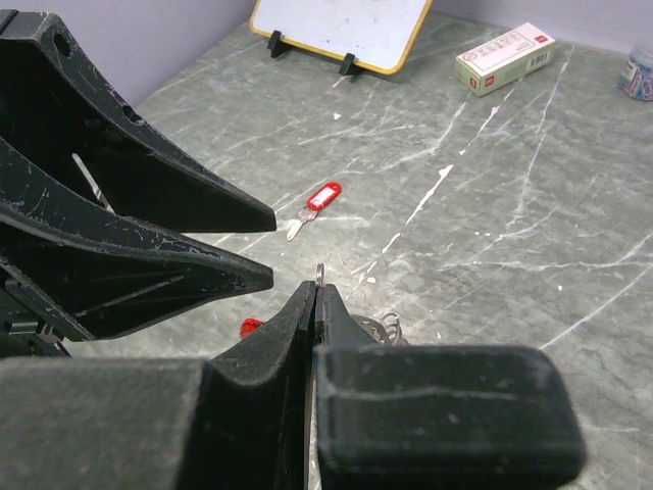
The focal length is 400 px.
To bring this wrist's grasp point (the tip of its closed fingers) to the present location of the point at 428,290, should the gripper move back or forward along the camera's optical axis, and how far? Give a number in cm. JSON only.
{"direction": "forward", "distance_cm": 24.6}

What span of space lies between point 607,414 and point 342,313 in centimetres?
31.8

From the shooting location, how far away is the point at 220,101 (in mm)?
623

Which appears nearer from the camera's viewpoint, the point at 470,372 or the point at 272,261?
the point at 470,372

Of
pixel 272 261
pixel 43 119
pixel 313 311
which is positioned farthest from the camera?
pixel 272 261

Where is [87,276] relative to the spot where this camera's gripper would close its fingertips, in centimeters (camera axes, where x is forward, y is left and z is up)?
(0.5, 9.3, 0.4)

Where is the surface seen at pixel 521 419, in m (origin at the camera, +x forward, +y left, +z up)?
(0.030, -0.014, -0.014)

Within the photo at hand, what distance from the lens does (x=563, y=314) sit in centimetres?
36.0

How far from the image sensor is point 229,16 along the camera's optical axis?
2.442 ft

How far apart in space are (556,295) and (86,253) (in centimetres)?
37.5

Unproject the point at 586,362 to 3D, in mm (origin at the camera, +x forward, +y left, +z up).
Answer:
(335, -212, -102)

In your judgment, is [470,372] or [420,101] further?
[420,101]

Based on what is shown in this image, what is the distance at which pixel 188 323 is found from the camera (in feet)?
1.389

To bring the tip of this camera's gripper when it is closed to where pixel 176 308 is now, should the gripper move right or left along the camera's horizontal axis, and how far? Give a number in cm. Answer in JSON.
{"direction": "left", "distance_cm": 6.7}

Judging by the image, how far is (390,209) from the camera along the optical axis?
0.455 m

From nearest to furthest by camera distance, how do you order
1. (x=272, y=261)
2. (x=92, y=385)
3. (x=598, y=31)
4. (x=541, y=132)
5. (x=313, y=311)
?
(x=92, y=385), (x=313, y=311), (x=272, y=261), (x=541, y=132), (x=598, y=31)

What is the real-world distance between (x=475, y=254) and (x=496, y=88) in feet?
0.838

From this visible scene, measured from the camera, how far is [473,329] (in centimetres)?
36.7

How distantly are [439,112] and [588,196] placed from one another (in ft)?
0.679

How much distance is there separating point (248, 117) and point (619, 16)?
0.516 metres

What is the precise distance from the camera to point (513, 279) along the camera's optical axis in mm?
386

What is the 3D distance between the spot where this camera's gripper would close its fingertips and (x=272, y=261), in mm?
303

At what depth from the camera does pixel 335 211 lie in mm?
468

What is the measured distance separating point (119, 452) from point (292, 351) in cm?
5.6

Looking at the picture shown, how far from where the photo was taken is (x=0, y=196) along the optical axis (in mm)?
107

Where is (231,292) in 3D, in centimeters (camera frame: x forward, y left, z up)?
(17.9, 4.6, -2.2)

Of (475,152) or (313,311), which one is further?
(475,152)
